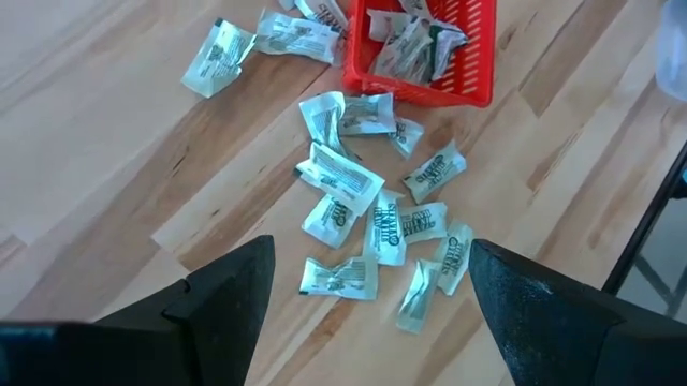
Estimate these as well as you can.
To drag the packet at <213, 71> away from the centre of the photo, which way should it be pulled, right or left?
left
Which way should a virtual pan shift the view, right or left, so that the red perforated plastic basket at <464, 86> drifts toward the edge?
left
